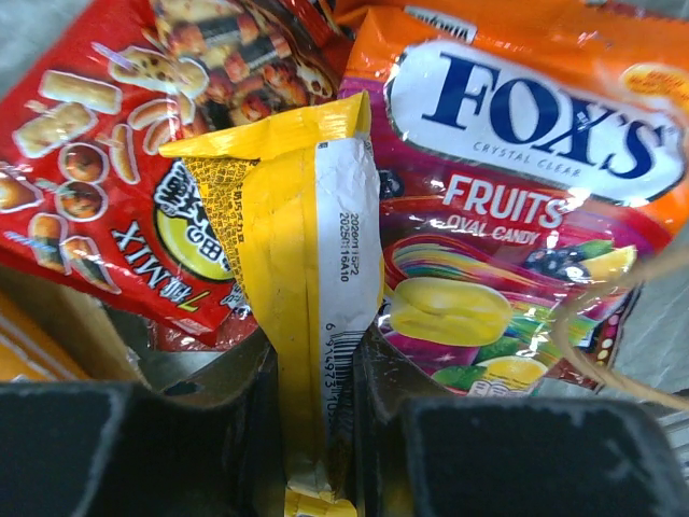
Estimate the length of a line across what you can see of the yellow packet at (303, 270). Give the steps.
Physical size ≈ 8.6 cm
Edges: (263, 120), (350, 447)
Size in the image = √((350 − 263)² + (447 − 120)²) = 338 px
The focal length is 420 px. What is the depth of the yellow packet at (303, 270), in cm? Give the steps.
Depth = focal length × physical size / size in the image = 420 × 8.6 / 338 = 10.7 cm
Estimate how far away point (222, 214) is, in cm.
10.8
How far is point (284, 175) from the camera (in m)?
0.100
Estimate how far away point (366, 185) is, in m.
0.100
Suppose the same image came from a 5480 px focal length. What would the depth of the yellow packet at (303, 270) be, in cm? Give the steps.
Depth = focal length × physical size / size in the image = 5480 × 8.6 / 338 = 139.4 cm
